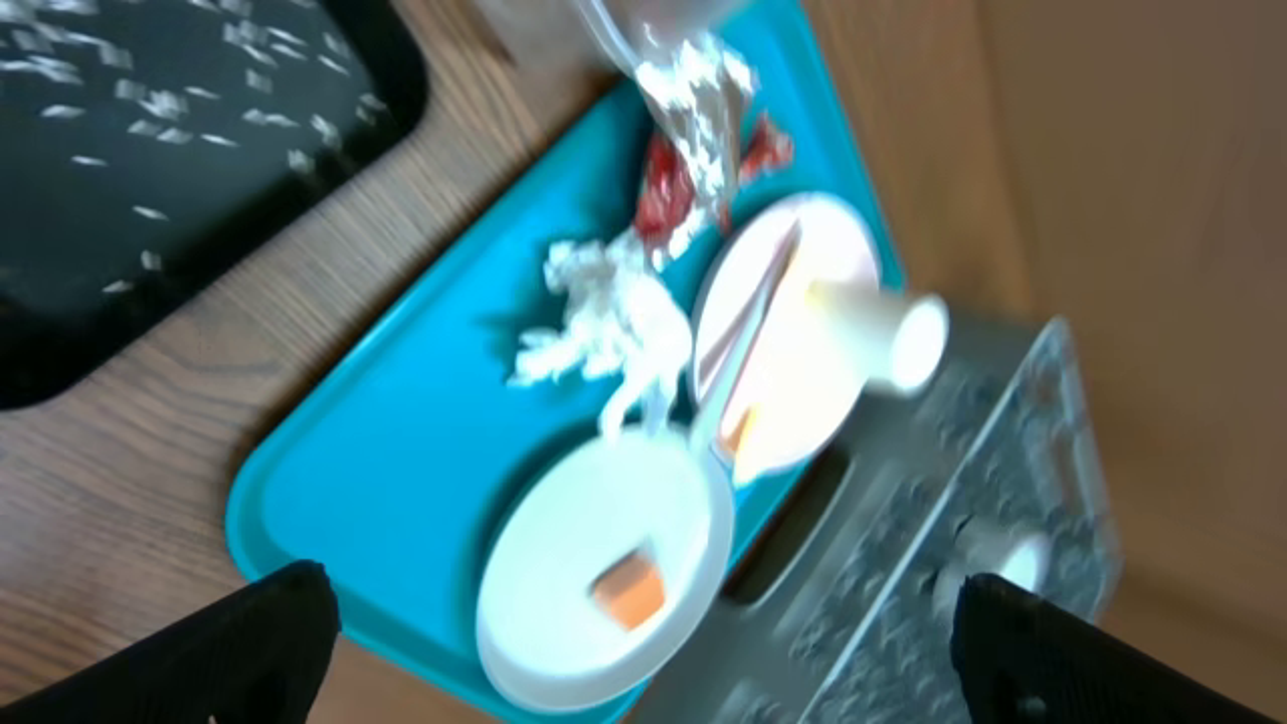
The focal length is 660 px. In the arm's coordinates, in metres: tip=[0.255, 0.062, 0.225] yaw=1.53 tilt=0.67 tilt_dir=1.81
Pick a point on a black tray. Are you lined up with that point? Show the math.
Black tray: at (105, 260)
Going straight down, the gripper lands at: (306, 316)
Error right in the picture ≈ -0.062 m
Error up in the picture ≈ 0.028 m
Picture right, in the arm's axes = (cos(yaw), sin(yaw)) = (cos(1.53), sin(1.53)) = (0.041, 0.999)
Picture up, in the arm's axes = (-sin(yaw), cos(yaw)) = (-0.999, 0.041)
Move = error right × picture right + error up × picture up = -0.062 × (0.041, 0.999) + 0.028 × (-0.999, 0.041) = (-0.031, -0.061) m
New position = tip + move = (0.255, 0.062) + (-0.031, -0.061) = (0.224, 0.001) m
Length of the move = √((-0.031)² + (-0.061)²) = 0.068 m
Lined up (within 0.02 m)? 0.068 ≥ 0.02, so no
